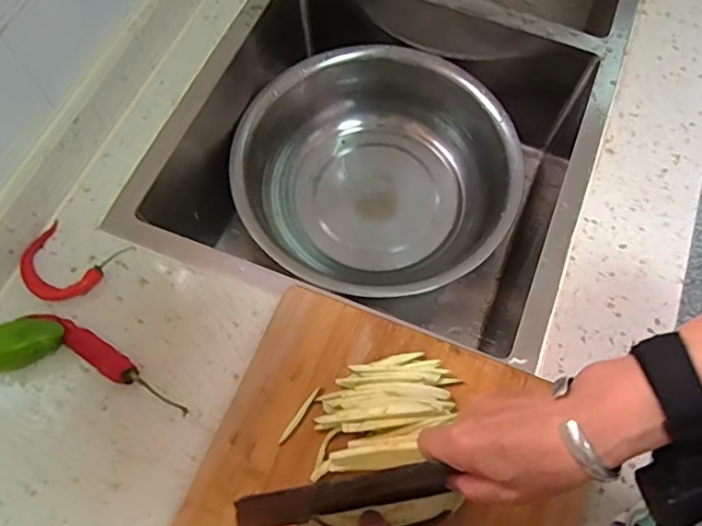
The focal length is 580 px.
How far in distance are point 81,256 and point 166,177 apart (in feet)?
1.045

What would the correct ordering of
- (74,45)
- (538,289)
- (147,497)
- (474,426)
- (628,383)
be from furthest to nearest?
(74,45) → (538,289) → (147,497) → (474,426) → (628,383)

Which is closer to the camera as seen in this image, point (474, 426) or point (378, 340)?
point (474, 426)

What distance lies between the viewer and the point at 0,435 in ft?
1.601

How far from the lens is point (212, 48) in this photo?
2.180 feet

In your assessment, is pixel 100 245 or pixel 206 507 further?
pixel 100 245

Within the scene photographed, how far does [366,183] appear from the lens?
78.0 cm

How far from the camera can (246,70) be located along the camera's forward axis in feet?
2.848

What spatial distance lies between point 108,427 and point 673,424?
421 millimetres

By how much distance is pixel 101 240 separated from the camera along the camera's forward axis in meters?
0.561

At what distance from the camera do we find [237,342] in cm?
51.8

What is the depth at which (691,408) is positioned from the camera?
293mm

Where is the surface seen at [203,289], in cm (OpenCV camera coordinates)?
(-13.4, 2.4, 53.9)

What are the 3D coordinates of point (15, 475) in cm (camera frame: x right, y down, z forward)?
(-26.6, 16.9, 47.7)

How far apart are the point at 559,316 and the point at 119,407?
0.391 m

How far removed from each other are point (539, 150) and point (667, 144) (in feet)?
0.774

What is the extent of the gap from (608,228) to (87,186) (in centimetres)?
51.2

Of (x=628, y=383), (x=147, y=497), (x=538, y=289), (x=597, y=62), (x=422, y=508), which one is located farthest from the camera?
(x=597, y=62)

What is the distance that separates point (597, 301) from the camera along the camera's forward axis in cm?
52.5

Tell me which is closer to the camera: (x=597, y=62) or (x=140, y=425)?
(x=140, y=425)

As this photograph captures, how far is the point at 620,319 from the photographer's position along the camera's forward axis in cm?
51.8

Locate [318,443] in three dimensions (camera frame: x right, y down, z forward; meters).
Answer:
(-0.025, 0.143, 0.463)

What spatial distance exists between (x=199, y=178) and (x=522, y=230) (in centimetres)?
47.6
